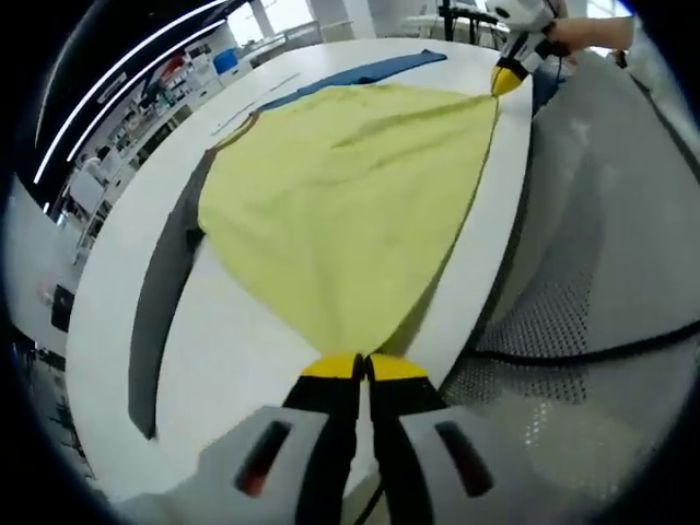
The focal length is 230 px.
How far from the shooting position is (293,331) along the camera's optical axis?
0.518ft

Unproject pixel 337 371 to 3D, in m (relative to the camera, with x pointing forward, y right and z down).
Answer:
(0.092, -0.010, 0.050)

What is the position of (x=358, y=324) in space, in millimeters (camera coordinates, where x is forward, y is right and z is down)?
(149, -2, 45)

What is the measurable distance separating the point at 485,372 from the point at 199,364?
0.763 ft

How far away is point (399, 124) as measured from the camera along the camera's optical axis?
0.241m

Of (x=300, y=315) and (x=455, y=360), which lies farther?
(x=300, y=315)

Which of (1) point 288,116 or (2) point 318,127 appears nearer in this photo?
(2) point 318,127

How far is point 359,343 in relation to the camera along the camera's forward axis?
0.472ft

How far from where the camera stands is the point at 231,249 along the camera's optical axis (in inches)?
8.00

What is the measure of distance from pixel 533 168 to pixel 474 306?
17.5cm

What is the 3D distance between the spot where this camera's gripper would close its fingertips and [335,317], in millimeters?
35

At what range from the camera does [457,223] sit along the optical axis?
167 mm

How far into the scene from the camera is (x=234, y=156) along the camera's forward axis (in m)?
0.294

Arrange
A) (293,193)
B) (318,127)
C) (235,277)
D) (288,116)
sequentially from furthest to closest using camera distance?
(288,116) → (318,127) → (293,193) → (235,277)

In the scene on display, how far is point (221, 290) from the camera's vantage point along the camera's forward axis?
0.620ft

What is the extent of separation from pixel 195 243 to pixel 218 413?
0.192 metres

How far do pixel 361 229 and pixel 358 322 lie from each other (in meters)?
0.073

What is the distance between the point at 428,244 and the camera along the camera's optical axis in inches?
6.49

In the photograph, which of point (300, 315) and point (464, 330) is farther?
point (300, 315)

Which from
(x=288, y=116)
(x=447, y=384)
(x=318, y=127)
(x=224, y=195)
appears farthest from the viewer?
(x=288, y=116)

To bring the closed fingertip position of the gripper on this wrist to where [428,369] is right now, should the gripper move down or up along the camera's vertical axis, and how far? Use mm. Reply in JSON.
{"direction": "down", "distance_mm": 20}

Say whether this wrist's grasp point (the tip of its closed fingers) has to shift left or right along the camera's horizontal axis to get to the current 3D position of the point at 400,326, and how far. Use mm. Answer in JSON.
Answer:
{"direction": "right", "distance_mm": 29}

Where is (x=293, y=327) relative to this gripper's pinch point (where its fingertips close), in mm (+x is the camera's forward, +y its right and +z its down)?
(35, -46, 1)

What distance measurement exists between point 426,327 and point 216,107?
0.873 metres

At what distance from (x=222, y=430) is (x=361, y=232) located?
21.1 cm

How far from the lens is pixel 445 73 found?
12.29 inches

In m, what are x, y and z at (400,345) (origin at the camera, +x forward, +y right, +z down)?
(0.140, 0.026, 0.057)
